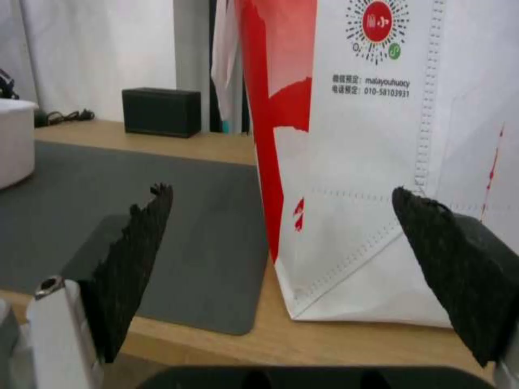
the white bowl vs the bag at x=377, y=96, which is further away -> white bowl
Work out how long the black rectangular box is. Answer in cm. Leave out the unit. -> 22.5
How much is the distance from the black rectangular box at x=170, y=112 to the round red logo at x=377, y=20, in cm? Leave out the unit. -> 68.0
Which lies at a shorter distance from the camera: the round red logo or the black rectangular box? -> round red logo
